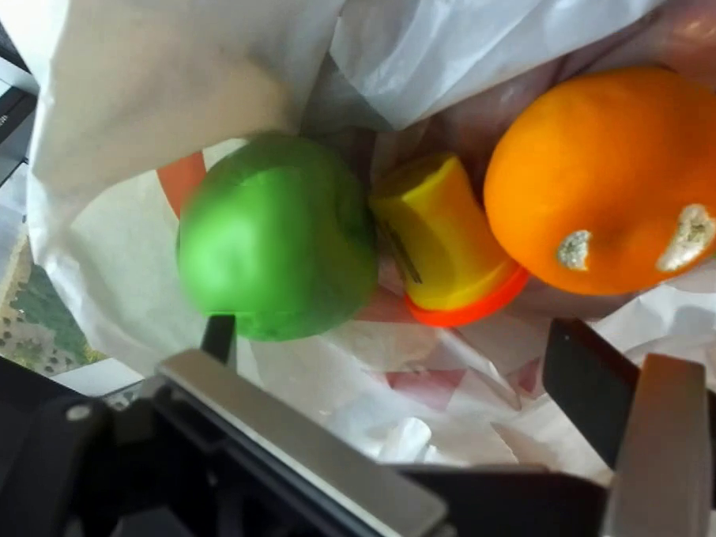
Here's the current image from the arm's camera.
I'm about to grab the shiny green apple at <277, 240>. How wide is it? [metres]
0.071
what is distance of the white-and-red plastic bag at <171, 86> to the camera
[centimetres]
17.3
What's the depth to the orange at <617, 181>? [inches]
6.5
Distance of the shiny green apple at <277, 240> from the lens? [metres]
0.175
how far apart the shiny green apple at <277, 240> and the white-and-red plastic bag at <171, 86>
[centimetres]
5.6
